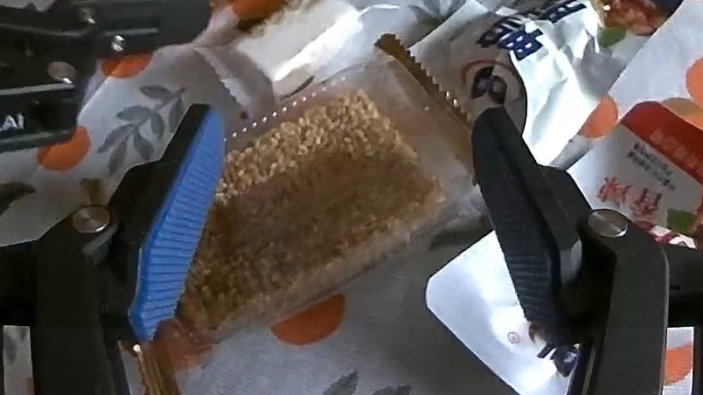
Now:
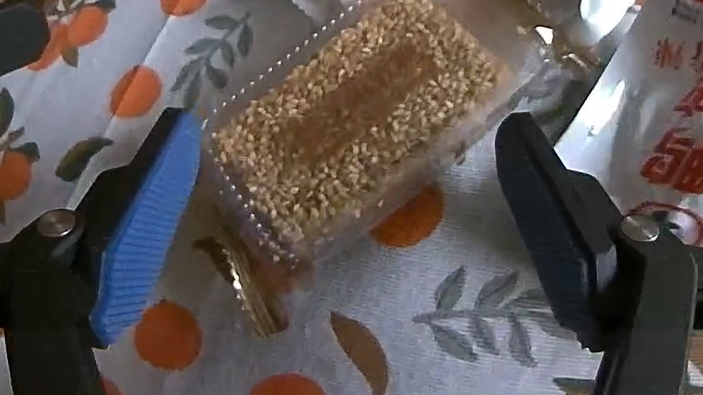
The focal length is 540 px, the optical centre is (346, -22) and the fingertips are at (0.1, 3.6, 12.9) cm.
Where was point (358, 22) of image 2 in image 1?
[300, 118]
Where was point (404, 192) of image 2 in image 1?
[312, 295]
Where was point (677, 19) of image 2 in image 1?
[630, 162]
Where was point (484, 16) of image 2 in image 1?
[426, 133]
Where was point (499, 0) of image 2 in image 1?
[443, 119]
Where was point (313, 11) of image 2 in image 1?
[245, 100]
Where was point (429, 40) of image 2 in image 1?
[366, 149]
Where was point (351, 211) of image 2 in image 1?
[256, 303]
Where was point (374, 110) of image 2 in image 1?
[297, 209]
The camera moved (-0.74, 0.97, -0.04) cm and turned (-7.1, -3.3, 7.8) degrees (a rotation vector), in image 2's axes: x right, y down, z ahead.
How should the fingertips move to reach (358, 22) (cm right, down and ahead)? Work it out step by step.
In image 1: (300, 118)
Lens distortion: too large to triangulate
Depth by eye ~ 14.2 cm
Right of the camera = (x - centre x) * depth / focal length = (358 - 346) * 14.2 / 540 = 0.3 cm
Down from the camera = (y - centre y) * depth / focal length = (22 - (-22)) * 14.2 / 540 = 1.2 cm
Offset = (right, down, depth) - fingertips = (0.3, 1.2, 14.2) - (0.1, 3.6, 12.9) = (0.2, -2.4, 1.3) cm
Between the fingers? no
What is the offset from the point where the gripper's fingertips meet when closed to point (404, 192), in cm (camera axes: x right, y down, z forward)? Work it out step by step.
In image 1: (312, 295)
Lens distortion: too large to triangulate
Depth by eye ~ 11.4 cm
Right of the camera ~ 1.3 cm
Down from the camera ~ 4.8 cm
Offset = (right, down, depth) - fingertips = (1.3, 4.8, 11.4) - (0.1, 3.6, 12.9) = (1.2, 1.2, -1.5) cm
Between the fingers? yes
